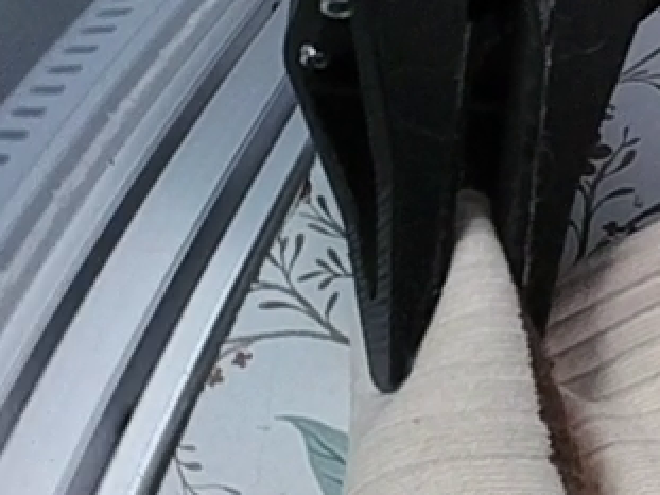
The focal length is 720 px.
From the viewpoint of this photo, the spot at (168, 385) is 15.3 centimetres away.
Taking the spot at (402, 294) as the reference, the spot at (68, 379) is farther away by 5.6 centimetres.
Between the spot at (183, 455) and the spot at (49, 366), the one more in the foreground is the spot at (183, 455).
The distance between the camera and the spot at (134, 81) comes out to 22.9 centimetres.
